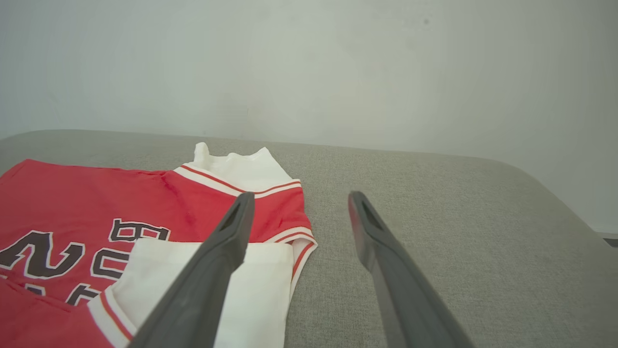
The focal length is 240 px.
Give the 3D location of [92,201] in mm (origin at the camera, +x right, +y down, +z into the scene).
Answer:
(-236, 32, 252)

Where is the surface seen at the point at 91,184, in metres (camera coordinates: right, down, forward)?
(-0.261, 0.014, 0.276)

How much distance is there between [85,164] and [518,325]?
0.518 m

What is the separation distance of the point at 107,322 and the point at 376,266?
0.186 m

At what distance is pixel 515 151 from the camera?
546 millimetres

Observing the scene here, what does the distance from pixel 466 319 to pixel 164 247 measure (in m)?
0.245

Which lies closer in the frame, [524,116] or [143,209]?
[143,209]

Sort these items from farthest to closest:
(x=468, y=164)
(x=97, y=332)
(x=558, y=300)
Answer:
1. (x=468, y=164)
2. (x=558, y=300)
3. (x=97, y=332)

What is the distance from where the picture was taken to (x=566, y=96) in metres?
0.471

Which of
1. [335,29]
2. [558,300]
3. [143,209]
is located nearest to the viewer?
[558,300]

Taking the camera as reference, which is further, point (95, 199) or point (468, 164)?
point (468, 164)

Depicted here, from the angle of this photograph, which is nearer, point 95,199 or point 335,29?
point 95,199

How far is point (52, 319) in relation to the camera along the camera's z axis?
15.6cm

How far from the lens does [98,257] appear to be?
0.197m

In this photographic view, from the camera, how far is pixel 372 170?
343 millimetres

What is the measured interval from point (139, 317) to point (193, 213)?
9.7 centimetres

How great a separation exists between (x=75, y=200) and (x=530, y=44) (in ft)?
2.509

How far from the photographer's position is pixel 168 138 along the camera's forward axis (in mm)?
420

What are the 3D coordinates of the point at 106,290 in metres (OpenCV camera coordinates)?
(-0.147, 0.087, 0.167)

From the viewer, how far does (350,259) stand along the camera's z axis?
0.691ft

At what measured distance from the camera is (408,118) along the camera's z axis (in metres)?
0.538

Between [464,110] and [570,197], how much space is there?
16.17 inches

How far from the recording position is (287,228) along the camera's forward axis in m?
0.221
